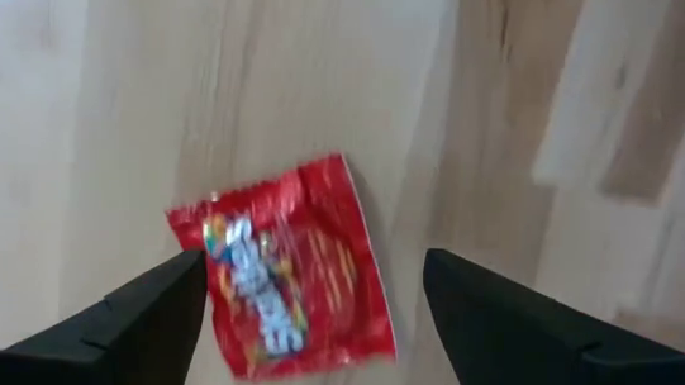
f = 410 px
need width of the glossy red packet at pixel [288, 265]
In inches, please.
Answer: 2.7 in
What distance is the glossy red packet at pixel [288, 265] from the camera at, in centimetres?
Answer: 15.8 cm
